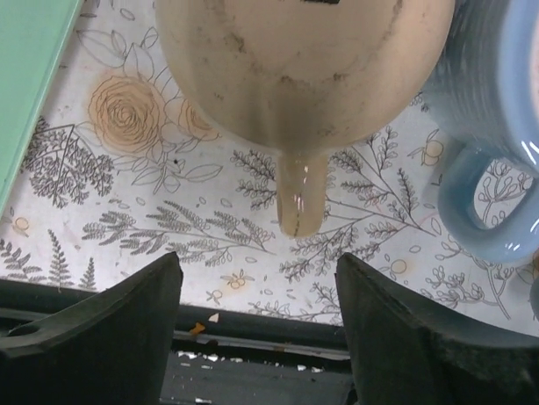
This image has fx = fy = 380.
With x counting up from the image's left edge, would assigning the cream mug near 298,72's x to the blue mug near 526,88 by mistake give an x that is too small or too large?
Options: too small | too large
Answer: too small
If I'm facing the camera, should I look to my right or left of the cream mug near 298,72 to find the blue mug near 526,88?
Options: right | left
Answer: left
